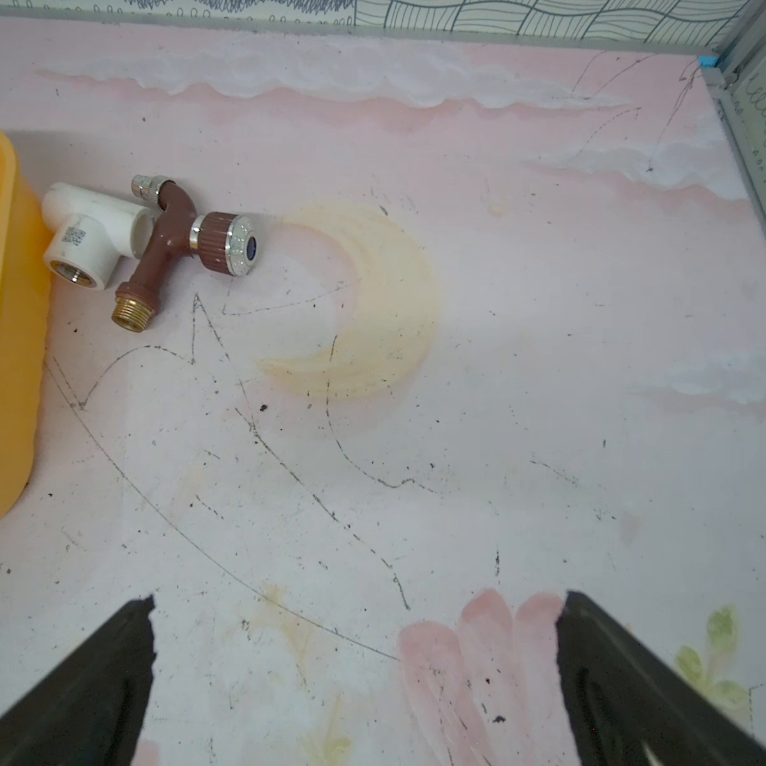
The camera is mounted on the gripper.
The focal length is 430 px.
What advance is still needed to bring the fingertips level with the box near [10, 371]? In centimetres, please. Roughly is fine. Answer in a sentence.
That'd be 14 cm.
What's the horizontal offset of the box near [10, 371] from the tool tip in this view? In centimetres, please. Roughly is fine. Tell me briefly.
About 19 cm to the left, I think.
